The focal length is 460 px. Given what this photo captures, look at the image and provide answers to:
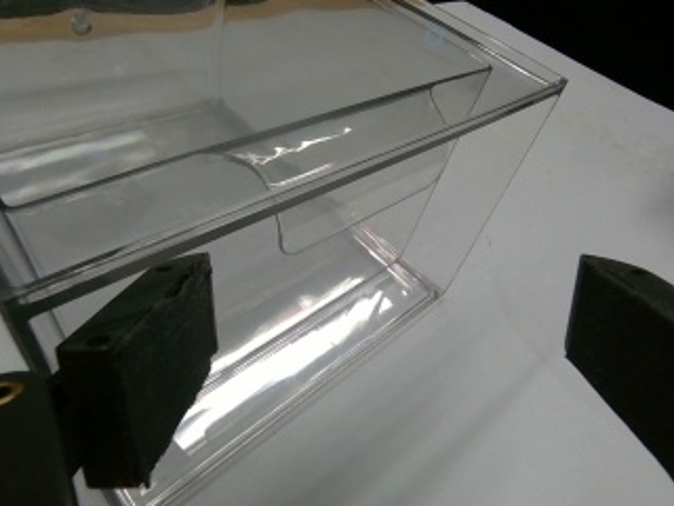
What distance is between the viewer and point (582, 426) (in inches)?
7.70

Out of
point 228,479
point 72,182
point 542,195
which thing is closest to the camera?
point 228,479

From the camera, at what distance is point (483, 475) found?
0.174 meters

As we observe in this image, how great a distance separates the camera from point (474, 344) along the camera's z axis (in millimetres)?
215

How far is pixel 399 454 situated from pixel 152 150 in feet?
0.672

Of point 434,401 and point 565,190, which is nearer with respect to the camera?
point 434,401

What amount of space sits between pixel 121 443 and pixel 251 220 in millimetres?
37

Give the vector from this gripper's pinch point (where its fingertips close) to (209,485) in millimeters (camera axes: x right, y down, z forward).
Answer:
(-56, 72, 43)

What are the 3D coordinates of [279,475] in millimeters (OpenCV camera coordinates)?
(-21, 79, 162)

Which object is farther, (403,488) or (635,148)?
(635,148)

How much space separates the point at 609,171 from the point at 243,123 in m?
0.277

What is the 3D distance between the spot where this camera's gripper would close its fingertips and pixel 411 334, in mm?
106

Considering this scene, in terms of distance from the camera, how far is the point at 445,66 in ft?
0.555

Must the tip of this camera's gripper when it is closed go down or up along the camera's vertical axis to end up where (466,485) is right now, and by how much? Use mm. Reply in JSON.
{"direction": "down", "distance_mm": 80}

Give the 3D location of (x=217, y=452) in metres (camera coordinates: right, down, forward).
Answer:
(-0.042, 0.071, 0.164)

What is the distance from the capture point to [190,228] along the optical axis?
6.8 centimetres

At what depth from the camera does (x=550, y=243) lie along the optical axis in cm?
27.5

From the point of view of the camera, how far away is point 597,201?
315 millimetres

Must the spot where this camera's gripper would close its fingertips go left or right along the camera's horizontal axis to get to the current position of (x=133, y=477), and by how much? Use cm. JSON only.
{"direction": "left", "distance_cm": 4.1}

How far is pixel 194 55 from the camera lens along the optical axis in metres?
0.269

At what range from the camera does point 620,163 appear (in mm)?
359

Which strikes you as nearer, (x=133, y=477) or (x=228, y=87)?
(x=133, y=477)

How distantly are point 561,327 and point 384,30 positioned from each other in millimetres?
167

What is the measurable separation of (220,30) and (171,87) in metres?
0.044

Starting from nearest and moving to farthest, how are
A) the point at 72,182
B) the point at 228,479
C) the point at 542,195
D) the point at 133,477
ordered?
the point at 133,477 → the point at 228,479 → the point at 72,182 → the point at 542,195

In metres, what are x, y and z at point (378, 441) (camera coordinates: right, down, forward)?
(0.016, 0.073, 0.175)

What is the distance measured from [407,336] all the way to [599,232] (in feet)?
0.546
